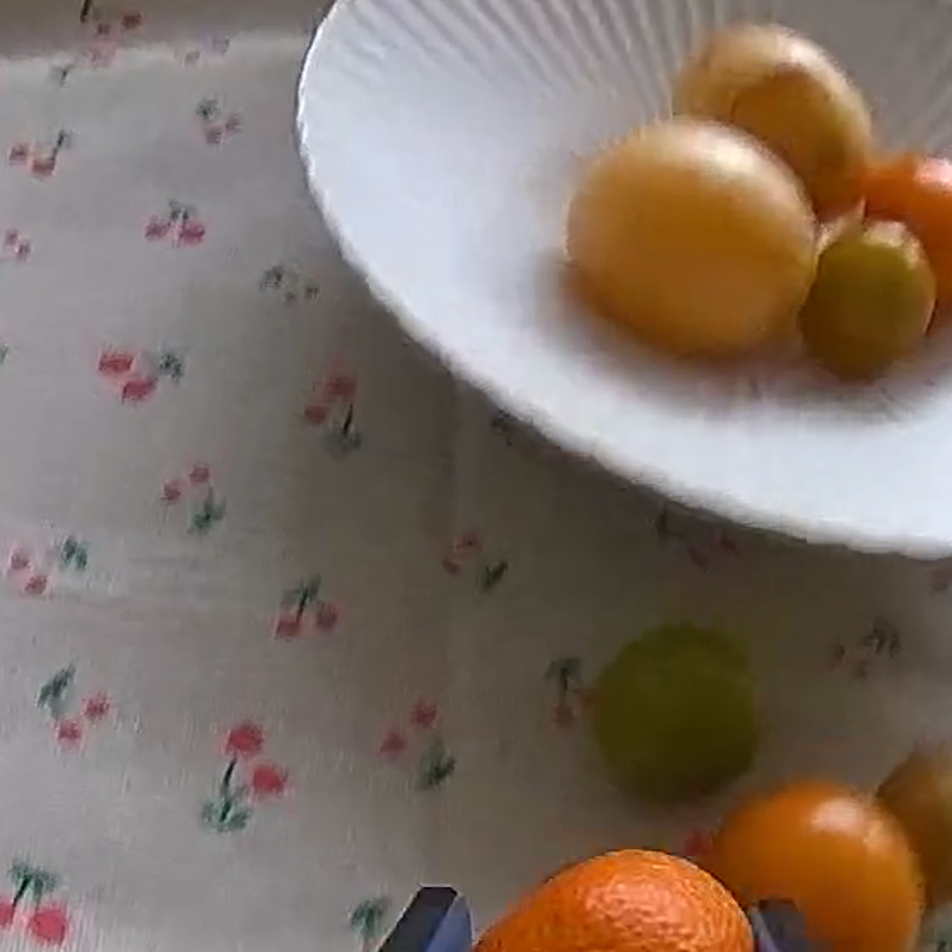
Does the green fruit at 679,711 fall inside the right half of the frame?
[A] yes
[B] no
[A] yes
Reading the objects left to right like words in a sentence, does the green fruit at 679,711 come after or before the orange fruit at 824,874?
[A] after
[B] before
[B] before
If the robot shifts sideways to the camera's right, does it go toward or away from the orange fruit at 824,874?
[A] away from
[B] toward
[B] toward
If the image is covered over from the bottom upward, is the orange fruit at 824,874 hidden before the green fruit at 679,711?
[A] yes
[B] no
[A] yes
